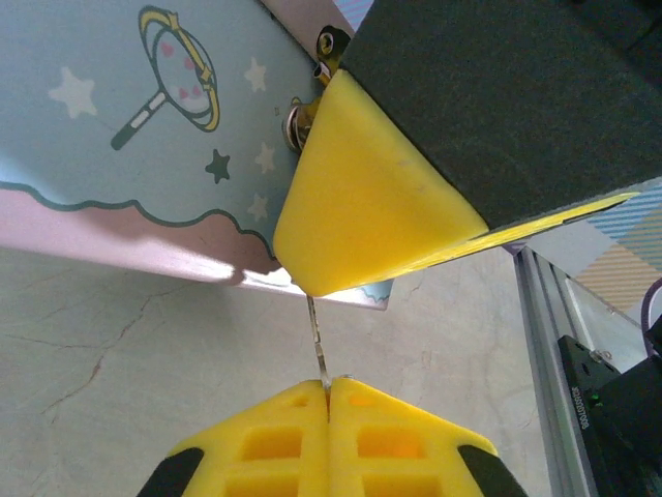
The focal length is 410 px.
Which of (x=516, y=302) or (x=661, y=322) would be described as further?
(x=516, y=302)

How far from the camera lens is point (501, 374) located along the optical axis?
305 millimetres

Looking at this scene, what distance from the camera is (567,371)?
358 millimetres

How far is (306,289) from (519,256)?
0.587m

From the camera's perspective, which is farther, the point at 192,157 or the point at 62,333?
the point at 62,333

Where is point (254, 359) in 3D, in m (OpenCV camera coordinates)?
(-0.035, 0.055, 0.202)

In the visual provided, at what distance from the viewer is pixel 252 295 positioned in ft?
0.768

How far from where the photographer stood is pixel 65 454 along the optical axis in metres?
0.134

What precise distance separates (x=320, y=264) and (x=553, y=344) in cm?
39.3

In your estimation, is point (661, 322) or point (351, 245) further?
point (661, 322)

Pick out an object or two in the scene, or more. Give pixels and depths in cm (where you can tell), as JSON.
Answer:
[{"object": "aluminium rail", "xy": [543, 342], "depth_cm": 38.8}, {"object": "key", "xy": [318, 337]}]

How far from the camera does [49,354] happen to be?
154 mm

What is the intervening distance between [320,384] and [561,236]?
59.4 cm

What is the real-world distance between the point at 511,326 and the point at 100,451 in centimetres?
34.3

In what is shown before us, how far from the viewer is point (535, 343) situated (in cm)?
37.6

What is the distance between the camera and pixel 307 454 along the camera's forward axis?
0.205 ft

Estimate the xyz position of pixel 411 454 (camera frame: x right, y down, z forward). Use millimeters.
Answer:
(15, 36, 70)

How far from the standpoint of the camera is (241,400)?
0.182m
